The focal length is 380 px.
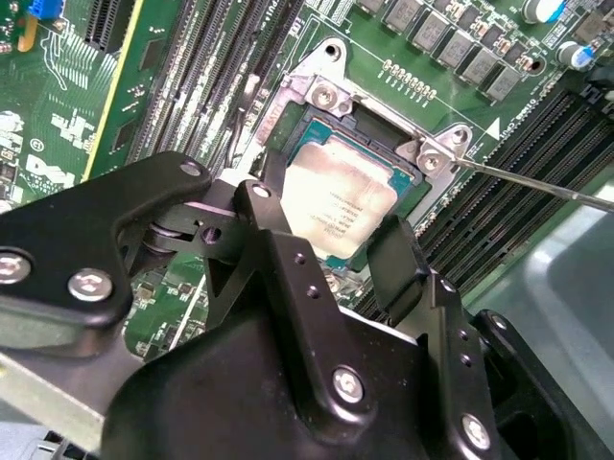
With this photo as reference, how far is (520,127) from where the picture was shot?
0.14 metres

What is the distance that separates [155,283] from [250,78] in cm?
11.0

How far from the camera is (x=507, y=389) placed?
0.344 feet

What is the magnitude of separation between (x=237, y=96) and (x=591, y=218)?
0.488 feet

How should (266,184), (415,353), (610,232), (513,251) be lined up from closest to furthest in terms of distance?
(415,353) → (266,184) → (610,232) → (513,251)

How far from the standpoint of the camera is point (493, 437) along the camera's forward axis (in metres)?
0.07

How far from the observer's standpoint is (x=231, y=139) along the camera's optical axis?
144 mm

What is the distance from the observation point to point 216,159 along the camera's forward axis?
148mm

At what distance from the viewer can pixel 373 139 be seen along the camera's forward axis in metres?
0.14

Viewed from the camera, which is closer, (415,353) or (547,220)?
(415,353)

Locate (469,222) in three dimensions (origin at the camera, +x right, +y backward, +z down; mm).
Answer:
(69, -159, -2)

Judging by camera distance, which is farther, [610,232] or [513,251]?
[513,251]

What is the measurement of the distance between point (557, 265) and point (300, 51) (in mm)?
134

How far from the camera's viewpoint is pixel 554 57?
0.13m

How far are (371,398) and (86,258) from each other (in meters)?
0.06

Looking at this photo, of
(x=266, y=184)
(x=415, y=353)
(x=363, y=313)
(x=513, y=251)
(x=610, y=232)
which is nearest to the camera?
(x=415, y=353)

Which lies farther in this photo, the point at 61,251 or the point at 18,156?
the point at 18,156

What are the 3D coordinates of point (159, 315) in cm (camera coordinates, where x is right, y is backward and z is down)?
(-7.6, -19.8, 4.6)

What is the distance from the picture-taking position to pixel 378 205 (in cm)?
15.0

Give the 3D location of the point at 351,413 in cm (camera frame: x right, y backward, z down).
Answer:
(0.7, -6.0, 3.0)

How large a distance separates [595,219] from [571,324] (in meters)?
0.04

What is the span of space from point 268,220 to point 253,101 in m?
0.06

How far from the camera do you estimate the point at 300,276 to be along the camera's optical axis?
82 millimetres
